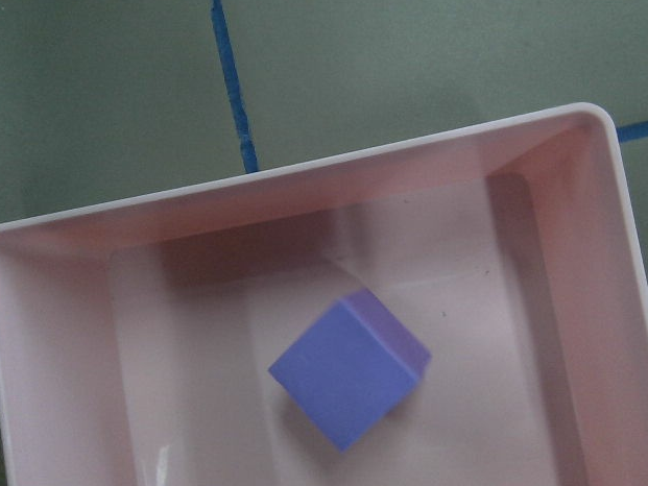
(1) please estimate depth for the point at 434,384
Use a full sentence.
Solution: The depth of the point at 434,384 is 323 mm.
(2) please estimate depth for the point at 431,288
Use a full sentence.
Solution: The depth of the point at 431,288 is 326 mm.
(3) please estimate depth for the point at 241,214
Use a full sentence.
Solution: The depth of the point at 241,214 is 312 mm.
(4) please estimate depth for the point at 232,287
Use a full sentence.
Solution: The depth of the point at 232,287 is 344 mm.
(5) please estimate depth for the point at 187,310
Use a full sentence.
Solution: The depth of the point at 187,310 is 348 mm.
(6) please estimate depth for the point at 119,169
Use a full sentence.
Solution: The depth of the point at 119,169 is 363 mm.
